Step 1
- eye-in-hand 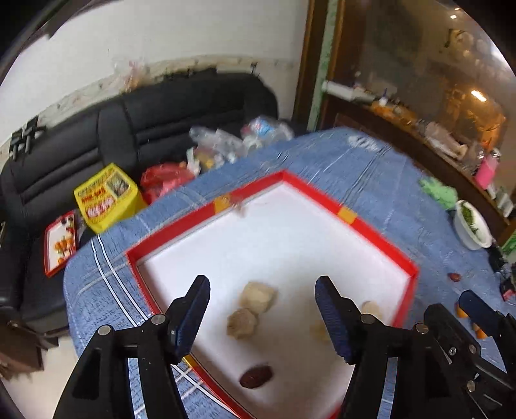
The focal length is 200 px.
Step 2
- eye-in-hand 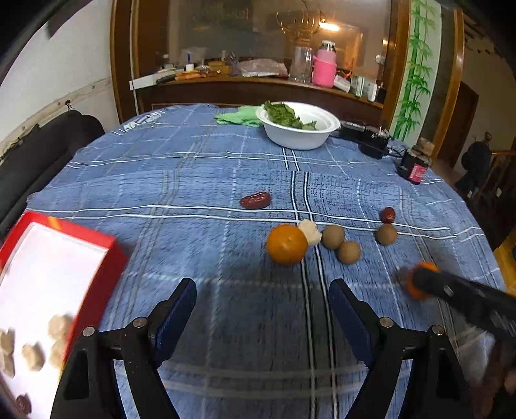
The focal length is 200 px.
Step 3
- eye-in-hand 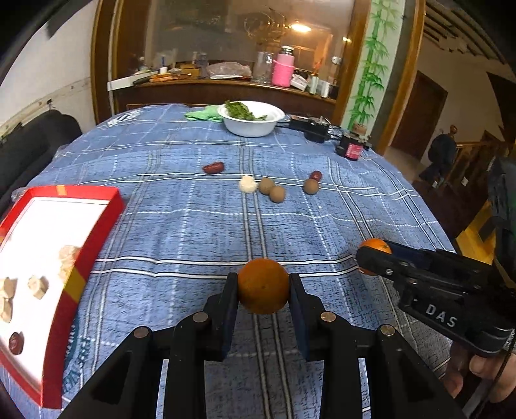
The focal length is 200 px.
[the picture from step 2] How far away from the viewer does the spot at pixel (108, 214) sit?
Close to 190 millimeters.
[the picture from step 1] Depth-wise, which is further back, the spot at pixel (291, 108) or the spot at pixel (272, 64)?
The spot at pixel (291, 108) is further away.
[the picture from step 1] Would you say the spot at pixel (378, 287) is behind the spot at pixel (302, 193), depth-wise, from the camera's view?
No.
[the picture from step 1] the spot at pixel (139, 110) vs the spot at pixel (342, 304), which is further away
It's the spot at pixel (139, 110).
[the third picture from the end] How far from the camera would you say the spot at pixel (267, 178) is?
That's 291 millimeters.
